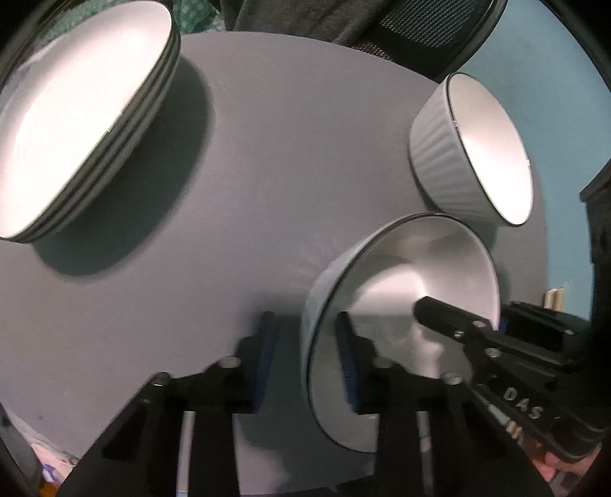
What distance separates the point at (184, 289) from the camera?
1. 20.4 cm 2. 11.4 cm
2. 11.4 cm
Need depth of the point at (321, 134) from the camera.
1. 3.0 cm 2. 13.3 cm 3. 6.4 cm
2. 13.3 cm
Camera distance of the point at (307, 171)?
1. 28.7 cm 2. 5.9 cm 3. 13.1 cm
3. 13.1 cm
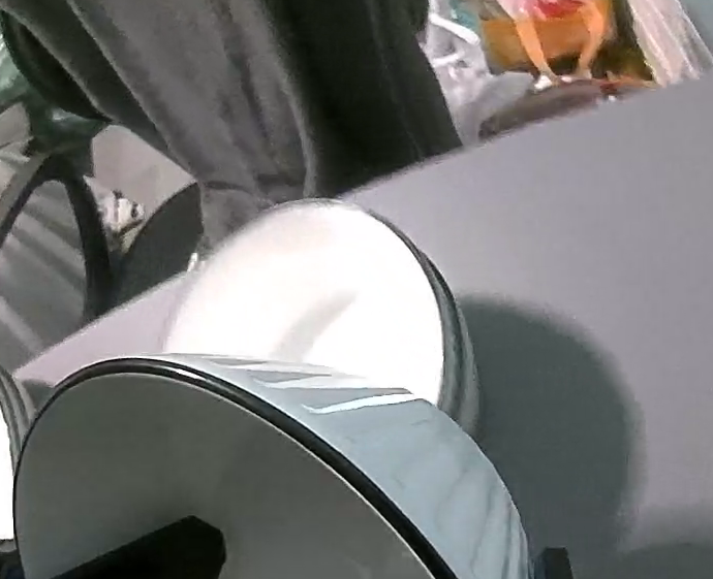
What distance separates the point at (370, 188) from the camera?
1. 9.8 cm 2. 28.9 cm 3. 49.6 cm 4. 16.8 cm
2. 28.9 cm
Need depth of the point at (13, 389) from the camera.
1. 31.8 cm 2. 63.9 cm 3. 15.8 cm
1. 31.8 cm
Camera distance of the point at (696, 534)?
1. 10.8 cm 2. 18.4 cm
2. 18.4 cm
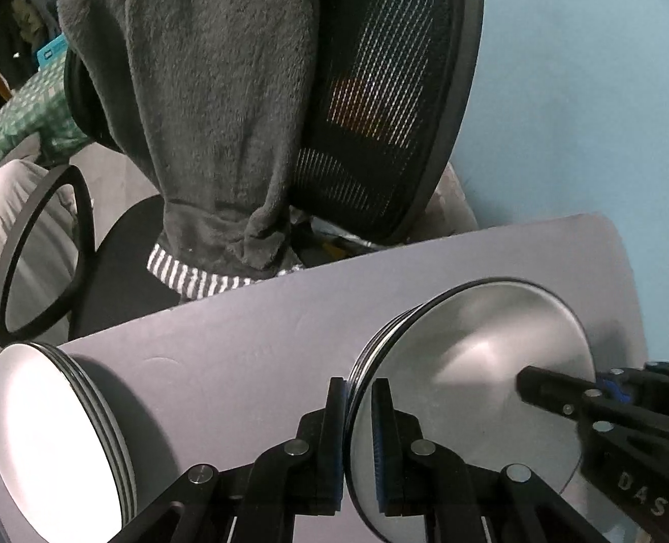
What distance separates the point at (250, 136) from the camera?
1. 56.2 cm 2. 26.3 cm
2. 26.3 cm
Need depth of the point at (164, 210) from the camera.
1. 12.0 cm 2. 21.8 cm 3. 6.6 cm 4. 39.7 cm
4. 39.7 cm
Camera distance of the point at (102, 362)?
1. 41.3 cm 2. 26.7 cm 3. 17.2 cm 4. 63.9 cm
3. 17.2 cm
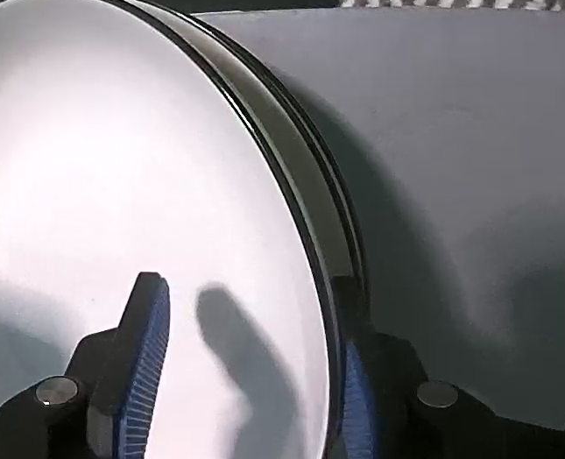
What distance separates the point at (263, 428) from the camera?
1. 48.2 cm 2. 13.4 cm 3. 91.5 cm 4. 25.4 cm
2. 13.4 cm
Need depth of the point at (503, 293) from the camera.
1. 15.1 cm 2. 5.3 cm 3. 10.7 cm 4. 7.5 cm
1. 15.1 cm
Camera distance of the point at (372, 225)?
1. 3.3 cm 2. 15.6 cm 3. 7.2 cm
2. 15.6 cm
